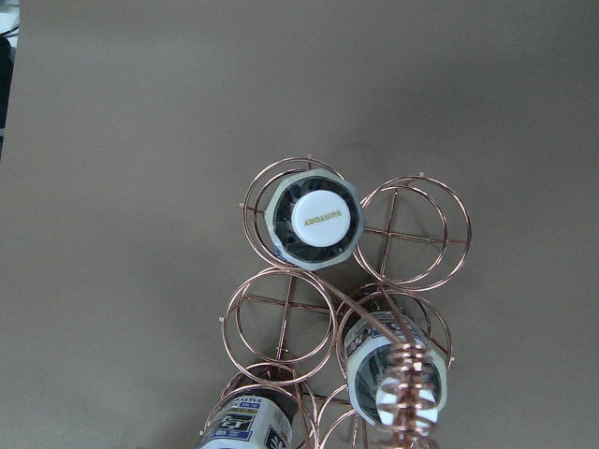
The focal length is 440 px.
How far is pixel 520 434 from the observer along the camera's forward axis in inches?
17.00

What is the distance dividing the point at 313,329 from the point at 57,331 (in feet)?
0.87

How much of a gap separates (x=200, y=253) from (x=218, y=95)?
16.4 cm

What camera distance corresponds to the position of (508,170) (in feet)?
1.43

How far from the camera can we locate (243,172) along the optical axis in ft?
1.47

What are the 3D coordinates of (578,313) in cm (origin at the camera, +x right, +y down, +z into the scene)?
(27.8, 8.6, 43.2)

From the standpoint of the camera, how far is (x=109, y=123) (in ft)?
1.49

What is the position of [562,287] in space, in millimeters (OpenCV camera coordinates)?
(261, 60, 433)

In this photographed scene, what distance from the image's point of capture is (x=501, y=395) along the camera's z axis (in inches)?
17.07

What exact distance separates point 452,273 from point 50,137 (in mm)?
436

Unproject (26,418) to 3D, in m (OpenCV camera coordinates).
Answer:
(-0.286, 0.201, 0.453)

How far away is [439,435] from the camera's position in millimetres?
435

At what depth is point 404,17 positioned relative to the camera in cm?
44.4

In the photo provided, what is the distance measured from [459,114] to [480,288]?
177 mm

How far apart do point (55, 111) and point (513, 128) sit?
0.47 meters

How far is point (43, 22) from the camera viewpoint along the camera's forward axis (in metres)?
0.46

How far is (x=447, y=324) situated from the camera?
1.433 feet

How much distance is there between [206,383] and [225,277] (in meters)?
0.11
